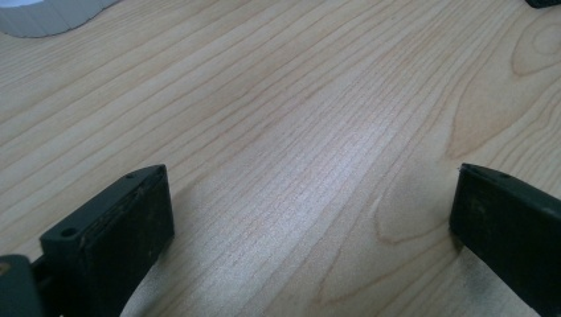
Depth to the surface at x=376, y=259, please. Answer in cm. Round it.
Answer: 9 centimeters
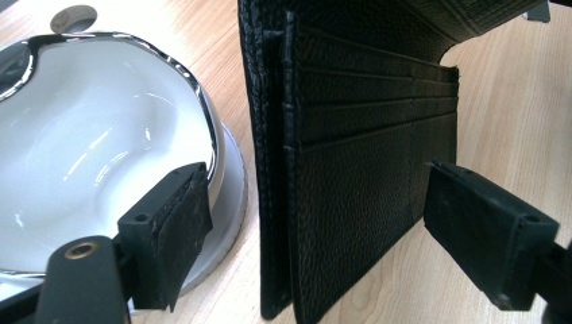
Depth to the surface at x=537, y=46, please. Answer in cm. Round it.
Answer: 28 centimeters
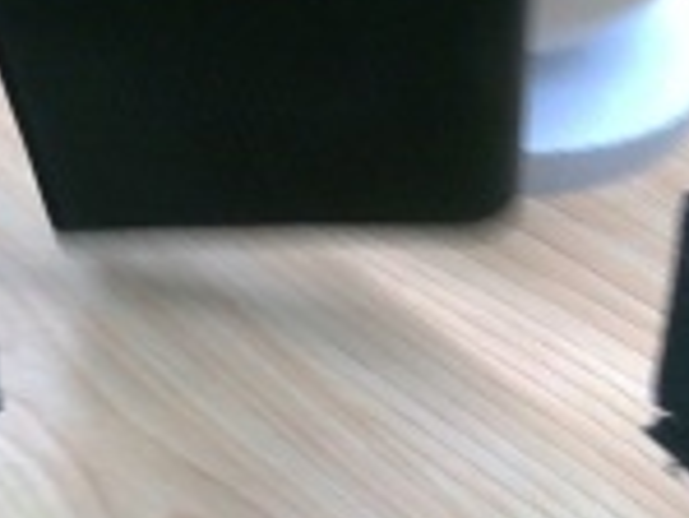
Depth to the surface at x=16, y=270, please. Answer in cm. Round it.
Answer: 22 centimeters
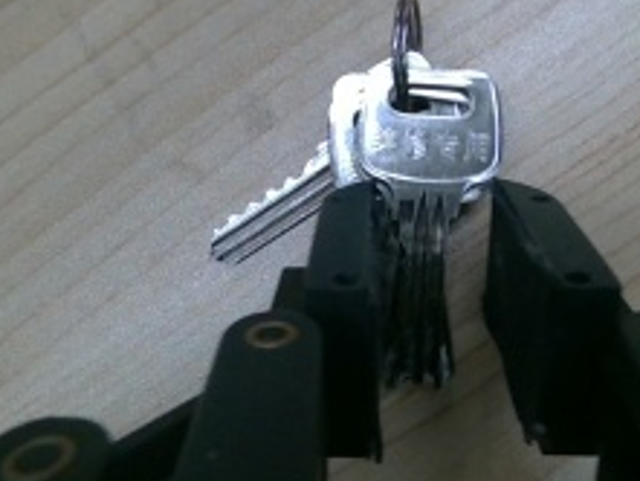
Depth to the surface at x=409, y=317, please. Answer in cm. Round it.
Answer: 9 centimeters
